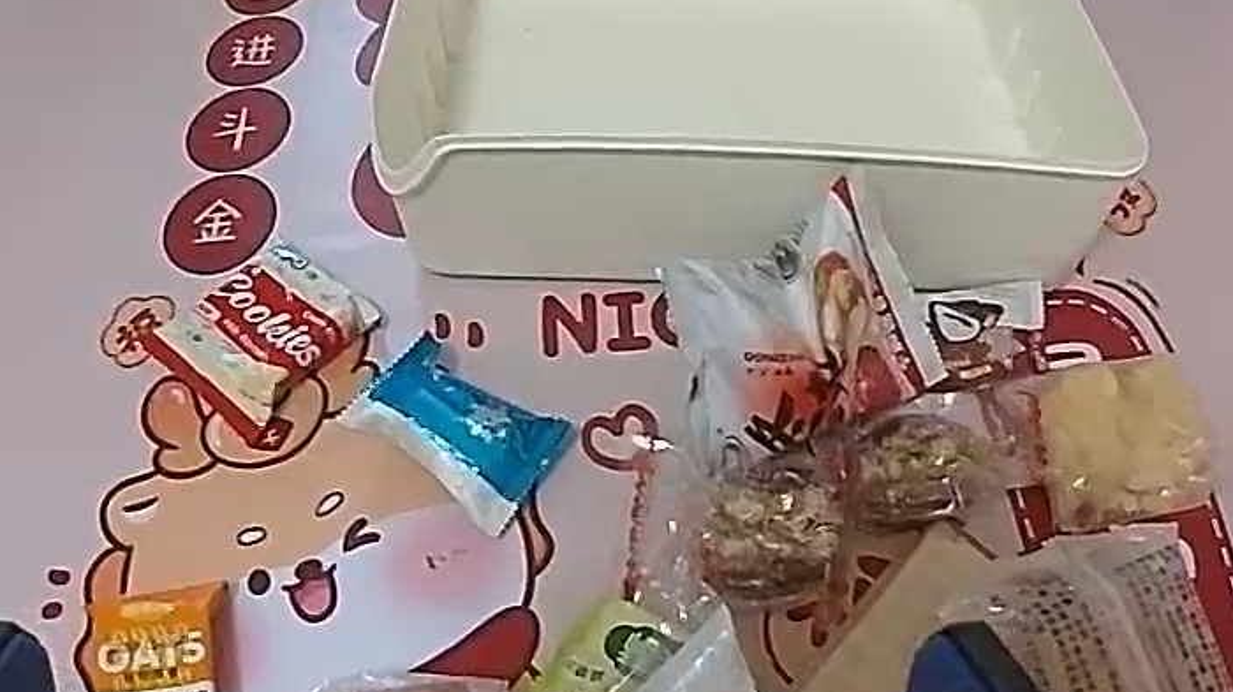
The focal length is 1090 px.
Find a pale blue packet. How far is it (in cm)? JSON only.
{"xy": [462, 432], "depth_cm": 38.9}
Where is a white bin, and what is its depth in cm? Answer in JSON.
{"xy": [638, 58], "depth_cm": 53.9}
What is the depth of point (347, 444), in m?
0.41
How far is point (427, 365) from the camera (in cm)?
40.1
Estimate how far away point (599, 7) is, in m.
0.57
